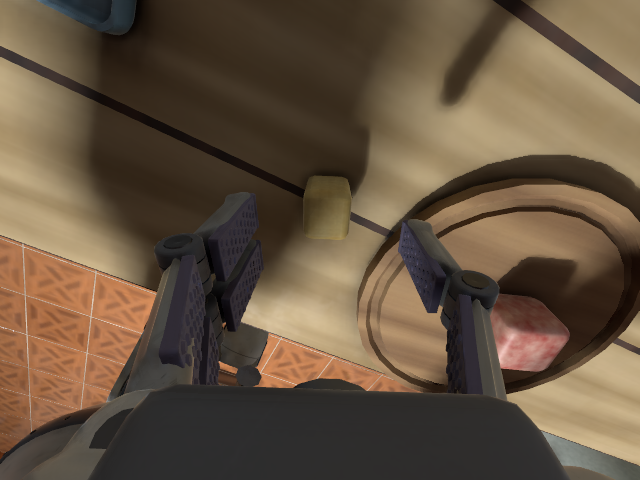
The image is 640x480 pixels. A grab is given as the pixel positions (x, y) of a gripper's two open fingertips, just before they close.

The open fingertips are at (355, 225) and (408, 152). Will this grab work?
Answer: No

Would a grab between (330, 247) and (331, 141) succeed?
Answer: Yes

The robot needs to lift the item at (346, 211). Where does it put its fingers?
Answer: [[290, 198], [363, 200]]

